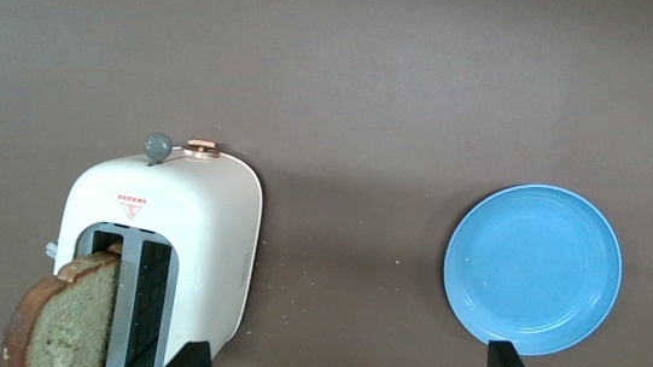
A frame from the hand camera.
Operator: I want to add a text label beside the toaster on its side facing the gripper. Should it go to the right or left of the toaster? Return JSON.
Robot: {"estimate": "right"}
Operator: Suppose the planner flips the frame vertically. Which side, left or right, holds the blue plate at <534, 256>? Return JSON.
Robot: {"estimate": "right"}
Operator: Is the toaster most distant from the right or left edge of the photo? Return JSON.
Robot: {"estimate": "right"}
